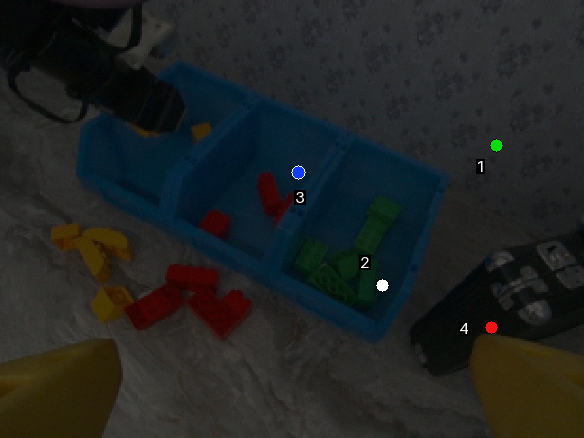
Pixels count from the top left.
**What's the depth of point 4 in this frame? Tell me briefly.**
Depth: 30.6 centimetres.

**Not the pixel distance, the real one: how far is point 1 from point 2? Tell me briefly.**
About 29.6 centimetres, straight-line.

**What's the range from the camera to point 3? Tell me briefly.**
I'd say 59.9 centimetres.

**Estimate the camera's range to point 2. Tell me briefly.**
I'd say 47.1 centimetres.

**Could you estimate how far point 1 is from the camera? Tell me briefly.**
Point 1 sits about 55.1 centimetres away.

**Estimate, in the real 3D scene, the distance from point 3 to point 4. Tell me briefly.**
Roughly 37.7 centimetres.

